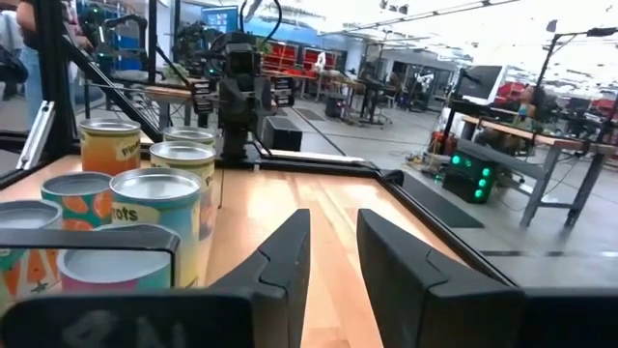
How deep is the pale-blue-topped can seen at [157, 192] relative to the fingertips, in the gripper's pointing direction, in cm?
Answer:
Something like 12.9 cm.
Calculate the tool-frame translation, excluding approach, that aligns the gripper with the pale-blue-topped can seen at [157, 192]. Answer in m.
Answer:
Move the gripper 0.131 m to the left and 0.045 m down.
